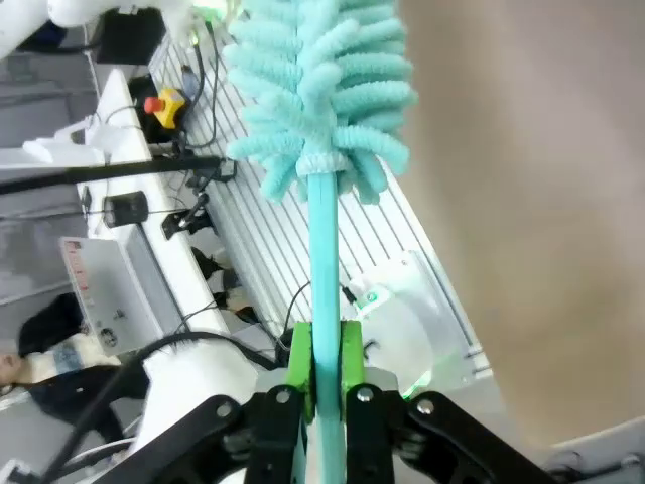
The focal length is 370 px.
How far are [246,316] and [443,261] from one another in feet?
1.75

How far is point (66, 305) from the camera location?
4.591ft

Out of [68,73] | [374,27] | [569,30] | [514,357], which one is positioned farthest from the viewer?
[68,73]

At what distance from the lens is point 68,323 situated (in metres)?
1.36

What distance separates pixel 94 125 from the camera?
0.91 metres

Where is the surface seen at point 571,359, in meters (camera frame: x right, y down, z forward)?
(0.258, 0.113, 0.304)

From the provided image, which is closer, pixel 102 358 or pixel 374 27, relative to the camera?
pixel 374 27

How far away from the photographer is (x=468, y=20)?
0.30 m

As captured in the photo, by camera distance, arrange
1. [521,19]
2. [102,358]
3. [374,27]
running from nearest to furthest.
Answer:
[374,27], [521,19], [102,358]

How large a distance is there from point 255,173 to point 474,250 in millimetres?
480

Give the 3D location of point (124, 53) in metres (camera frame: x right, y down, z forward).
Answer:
(-1.155, -1.142, 1.707)

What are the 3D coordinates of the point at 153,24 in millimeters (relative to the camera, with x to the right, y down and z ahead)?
(-970, -1295, 1673)

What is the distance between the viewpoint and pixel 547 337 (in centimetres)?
31.9

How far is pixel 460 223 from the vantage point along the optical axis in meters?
0.36

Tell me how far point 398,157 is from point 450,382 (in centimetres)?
51.4

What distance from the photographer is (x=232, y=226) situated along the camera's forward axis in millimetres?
783

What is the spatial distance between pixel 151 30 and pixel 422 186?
82.60 inches

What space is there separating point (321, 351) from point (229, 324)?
69.2 cm

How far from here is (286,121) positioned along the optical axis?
10.5 centimetres

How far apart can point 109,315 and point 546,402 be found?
933mm

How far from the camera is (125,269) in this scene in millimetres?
956

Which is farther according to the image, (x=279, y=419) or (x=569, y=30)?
(x=569, y=30)

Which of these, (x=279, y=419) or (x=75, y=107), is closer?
(x=279, y=419)
